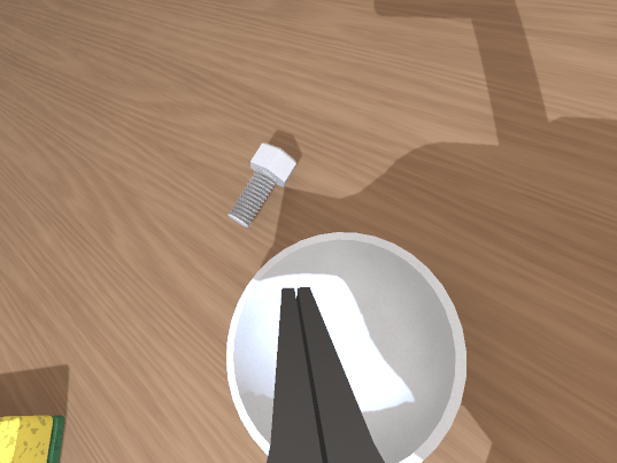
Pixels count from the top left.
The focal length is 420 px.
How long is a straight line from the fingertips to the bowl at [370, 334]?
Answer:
Around 4.3 cm.
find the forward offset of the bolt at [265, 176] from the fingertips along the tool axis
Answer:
Around 7.5 cm.
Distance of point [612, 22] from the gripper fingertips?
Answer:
Around 17.1 cm.
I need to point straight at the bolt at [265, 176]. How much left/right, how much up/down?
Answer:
Left: 0.8 cm and up: 1.6 cm.
